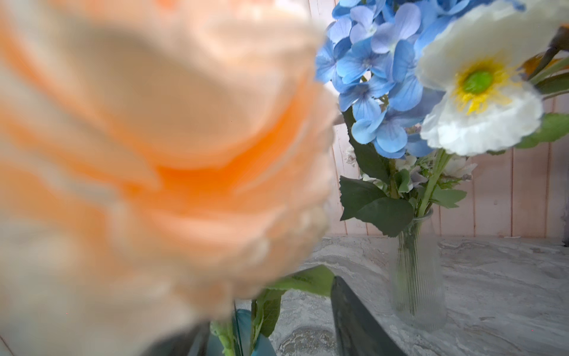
After exchanging the two side halves of this picture, would the right half contain the vase located at [415, 271]? Format: JSON -> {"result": "no"}
If the gripper ignored the item closer to the image's bottom edge, which of the broad leaf located at [360, 192] or the vase located at [415, 271] would it pick? Format: JSON -> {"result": "the broad leaf"}
With y measured upward from the image's bottom edge, is the y of the vase located at [415, 271] less than the y of the broad leaf located at [360, 192]? Format: JSON -> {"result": "yes"}
From the camera's perspective, should a hand pushing the vase located at [415, 271] sideways toward the gripper start on its right or left side? Format: JSON -> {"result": "right"}
In the camera image, does the broad leaf located at [360, 192] fail to be on the gripper's left? Format: JSON -> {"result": "yes"}
